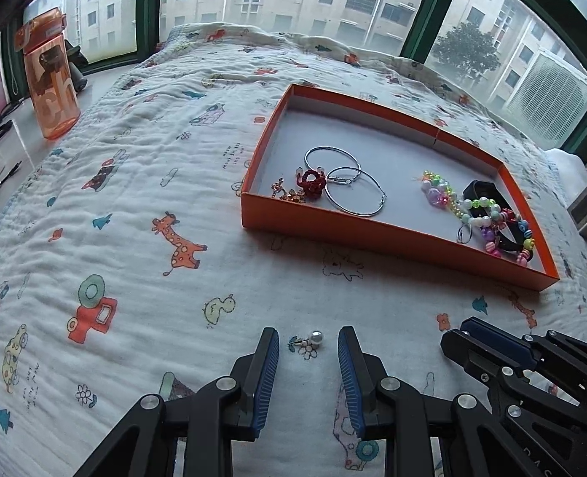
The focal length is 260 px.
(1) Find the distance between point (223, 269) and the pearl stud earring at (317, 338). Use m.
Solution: 0.066 m.
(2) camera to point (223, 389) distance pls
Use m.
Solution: 0.073 m.
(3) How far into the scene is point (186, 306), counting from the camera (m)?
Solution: 0.128 m.
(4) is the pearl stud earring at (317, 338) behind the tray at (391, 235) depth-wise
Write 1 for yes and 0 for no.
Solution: 0
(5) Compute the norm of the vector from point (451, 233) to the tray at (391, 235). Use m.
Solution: 0.088 m.
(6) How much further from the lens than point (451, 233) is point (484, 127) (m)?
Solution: 0.221 m.
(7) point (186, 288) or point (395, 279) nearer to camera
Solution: Point (186, 288).
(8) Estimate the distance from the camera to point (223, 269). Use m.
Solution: 0.145 m.
